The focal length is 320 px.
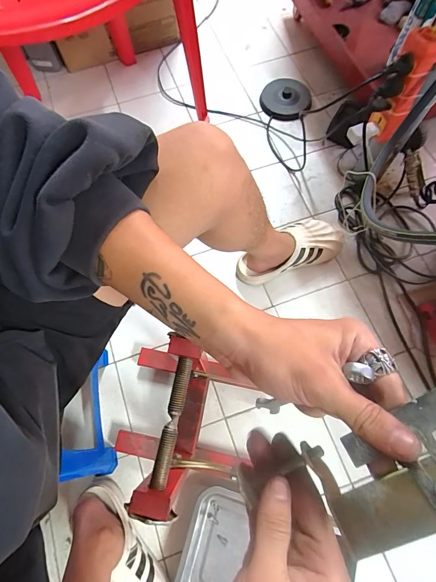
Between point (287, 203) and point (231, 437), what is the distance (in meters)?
0.648

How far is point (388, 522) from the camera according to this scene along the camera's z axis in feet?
0.568

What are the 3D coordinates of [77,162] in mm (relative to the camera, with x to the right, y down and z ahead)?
(-94, -86, 211)

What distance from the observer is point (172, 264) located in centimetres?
23.1

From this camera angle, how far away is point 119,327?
0.763 meters

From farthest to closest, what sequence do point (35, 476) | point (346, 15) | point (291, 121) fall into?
point (346, 15), point (291, 121), point (35, 476)

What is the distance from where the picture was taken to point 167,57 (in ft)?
4.066

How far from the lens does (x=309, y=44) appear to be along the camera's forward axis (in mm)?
1269

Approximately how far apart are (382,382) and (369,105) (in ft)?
2.396

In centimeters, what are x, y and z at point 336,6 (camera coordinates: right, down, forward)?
(46.0, -110.6, 126.9)

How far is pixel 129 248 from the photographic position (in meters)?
0.236

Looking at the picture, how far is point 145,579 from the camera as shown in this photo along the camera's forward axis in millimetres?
548

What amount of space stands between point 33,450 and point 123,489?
481 mm

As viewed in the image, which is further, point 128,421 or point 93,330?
point 128,421

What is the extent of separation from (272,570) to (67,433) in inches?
26.09

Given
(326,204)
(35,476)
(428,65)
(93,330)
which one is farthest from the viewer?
(326,204)

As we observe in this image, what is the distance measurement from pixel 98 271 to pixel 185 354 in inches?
6.11

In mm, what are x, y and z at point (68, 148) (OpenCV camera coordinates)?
(-102, -96, 214)

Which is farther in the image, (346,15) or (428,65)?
(346,15)

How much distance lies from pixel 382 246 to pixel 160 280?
2.670 ft

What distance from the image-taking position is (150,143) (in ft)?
0.883

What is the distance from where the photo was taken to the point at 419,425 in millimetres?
183
